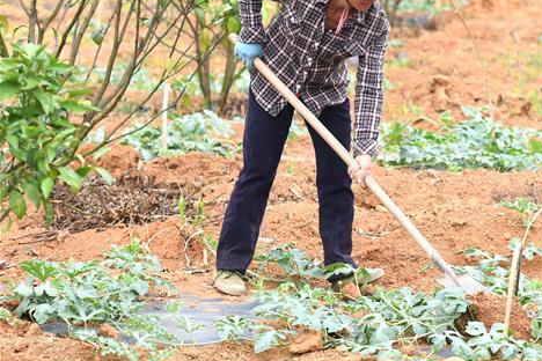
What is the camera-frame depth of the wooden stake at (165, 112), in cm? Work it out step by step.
Opposite edges: (166, 83), (163, 149)
Physical span across the view: about 38.3 cm
Span in the image = sqrt((166 - 163)^2 + (149 - 83)^2) = 66 px
Focal length: about 2320 px
Depth = focal length * physical span / span in the image = 2320 * 38.3 / 66 = 1346.3 cm
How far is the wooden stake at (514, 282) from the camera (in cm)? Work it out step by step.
Opposite edges: (519, 241), (506, 333)
Physical span across the view: about 33.4 cm
Span in the image = sqrt((519 - 506)^2 + (333 - 241)^2) = 93 px
Depth = focal length * physical span / span in the image = 2320 * 33.4 / 93 = 833.2 cm
